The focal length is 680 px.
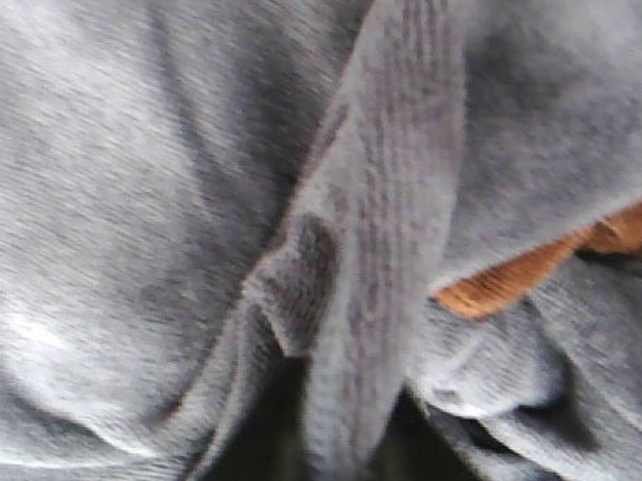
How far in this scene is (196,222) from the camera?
0.129 meters

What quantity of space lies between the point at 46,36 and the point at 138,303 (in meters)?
0.052

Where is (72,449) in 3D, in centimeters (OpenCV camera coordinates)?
(-5.3, 4.5, 14.9)

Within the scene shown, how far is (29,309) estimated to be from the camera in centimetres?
13.9

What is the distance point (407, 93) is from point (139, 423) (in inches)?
3.60

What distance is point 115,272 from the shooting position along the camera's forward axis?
0.134 m

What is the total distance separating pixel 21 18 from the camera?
0.386 ft

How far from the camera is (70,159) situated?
12.7 centimetres

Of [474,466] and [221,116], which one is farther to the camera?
[221,116]

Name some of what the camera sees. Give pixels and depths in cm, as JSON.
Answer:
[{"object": "towel", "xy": [141, 203], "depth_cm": 12.9}]

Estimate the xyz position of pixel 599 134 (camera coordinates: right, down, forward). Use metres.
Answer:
(0.045, -0.017, 0.108)

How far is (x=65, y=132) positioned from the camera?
125 millimetres

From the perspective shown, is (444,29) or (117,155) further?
(117,155)

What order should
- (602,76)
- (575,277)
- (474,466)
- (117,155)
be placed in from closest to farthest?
(474,466) → (602,76) → (117,155) → (575,277)

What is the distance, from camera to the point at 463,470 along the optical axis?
0.268 ft

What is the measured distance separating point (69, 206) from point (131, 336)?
0.028 m

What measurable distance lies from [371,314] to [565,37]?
0.052 metres

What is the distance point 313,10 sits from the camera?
0.112 m
